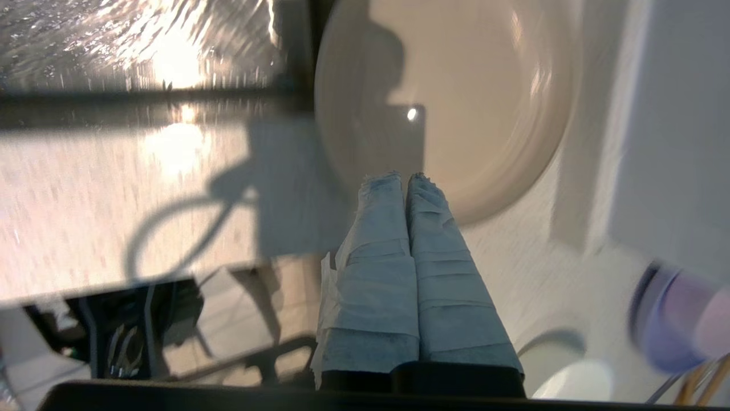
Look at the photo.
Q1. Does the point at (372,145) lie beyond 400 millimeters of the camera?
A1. no

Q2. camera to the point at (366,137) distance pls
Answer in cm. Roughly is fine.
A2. ~26 centimeters

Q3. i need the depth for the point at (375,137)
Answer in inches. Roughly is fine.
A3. ~10 inches

